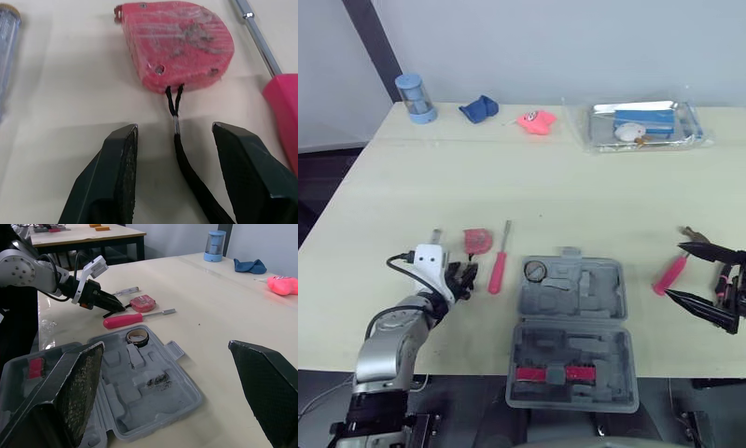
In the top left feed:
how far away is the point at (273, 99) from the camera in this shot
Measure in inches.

4.5

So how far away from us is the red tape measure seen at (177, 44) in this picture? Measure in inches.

4.5

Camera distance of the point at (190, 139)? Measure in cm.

10.7

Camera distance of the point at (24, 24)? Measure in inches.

5.2

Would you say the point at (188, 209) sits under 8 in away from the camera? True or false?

True.

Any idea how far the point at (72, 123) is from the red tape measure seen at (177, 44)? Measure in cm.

6.7

